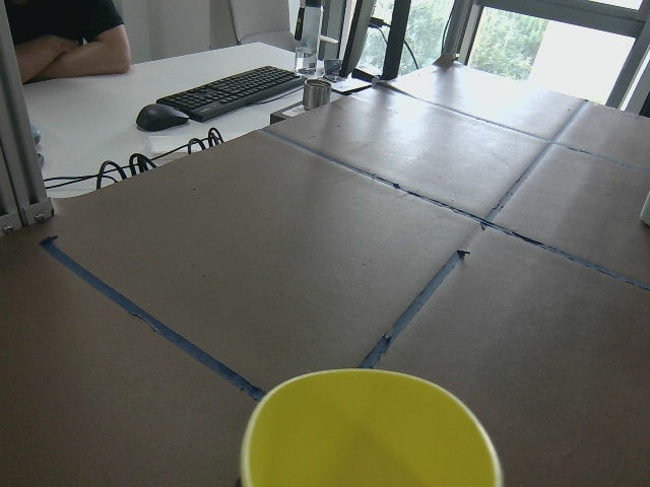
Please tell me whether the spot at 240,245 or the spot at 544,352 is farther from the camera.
The spot at 240,245.
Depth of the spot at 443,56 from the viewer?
~1.287 m.
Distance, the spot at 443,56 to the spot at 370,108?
~0.468 m.
